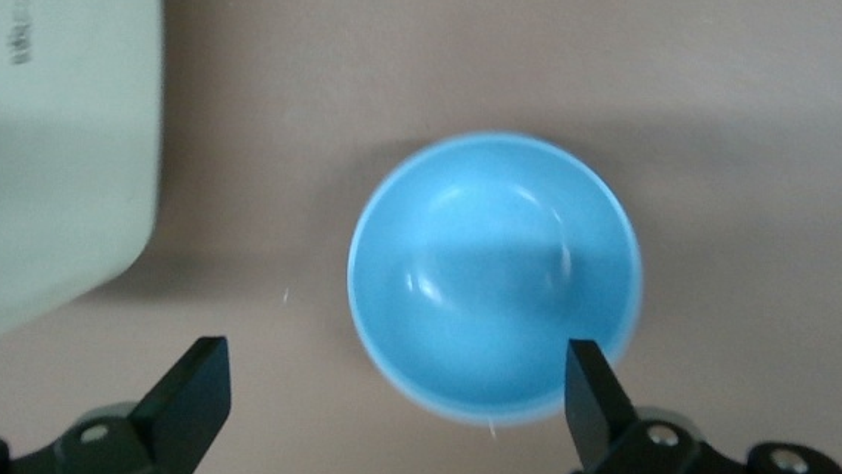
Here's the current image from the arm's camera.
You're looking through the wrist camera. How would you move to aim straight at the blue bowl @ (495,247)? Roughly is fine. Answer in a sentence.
Shift it 42 millimetres to the right and 4 millimetres up.

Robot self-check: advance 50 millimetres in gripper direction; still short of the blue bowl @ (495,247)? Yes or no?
Yes

